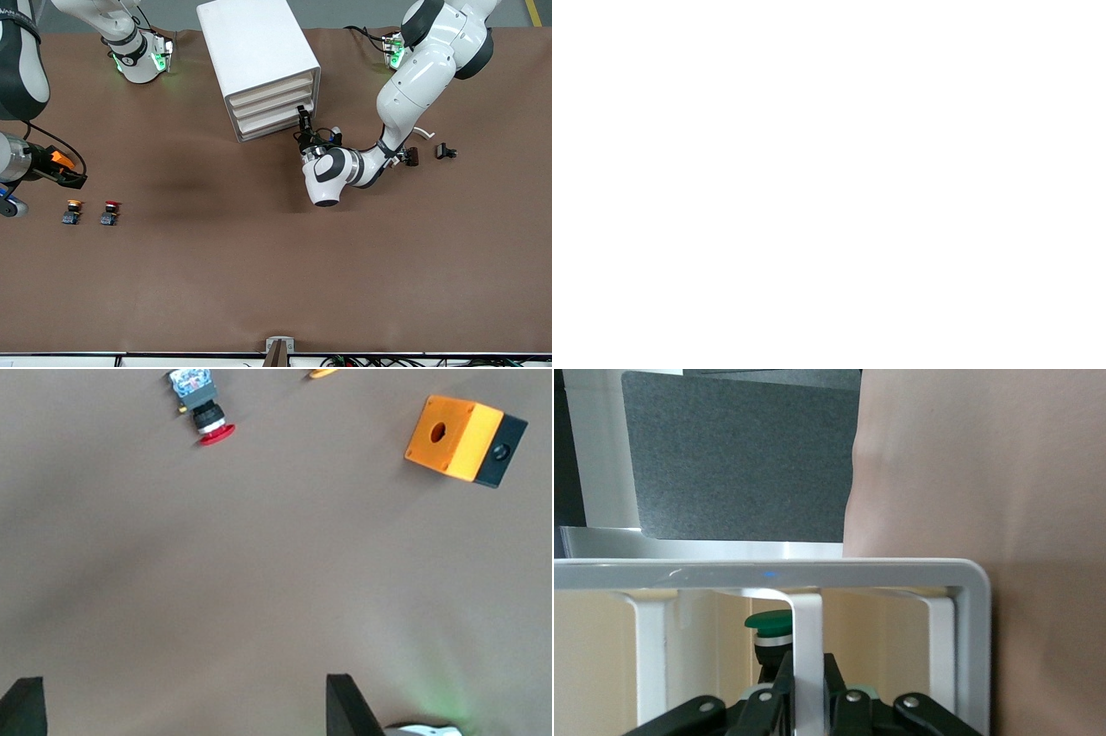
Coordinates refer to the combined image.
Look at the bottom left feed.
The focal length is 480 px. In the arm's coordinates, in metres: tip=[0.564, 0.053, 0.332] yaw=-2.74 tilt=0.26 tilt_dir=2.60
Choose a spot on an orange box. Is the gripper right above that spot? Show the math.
Orange box: at (464, 437)
Where the gripper would land: (150, 463)
Offset right in the image ≈ 0.294 m
Offset up in the image ≈ 0.028 m
Image right, in the arm's axes = (cos(yaw), sin(yaw)) = (cos(-2.74), sin(-2.74)) = (-0.920, -0.391)
Image up, in the arm's axes = (-sin(yaw), cos(yaw)) = (0.391, -0.920)
Move = offset right × image right + offset up × image up = 0.294 × (-0.920, -0.391) + 0.028 × (0.391, -0.920) = (-0.260, -0.141) m
Goal = tip + move = (0.564, 0.053) + (-0.260, -0.141) = (0.304, -0.088) m
Length of the move = √((-0.260)² + (-0.141)²) = 0.296 m
Lined up (within 0.02 m)? 0.296 ≥ 0.02, so no
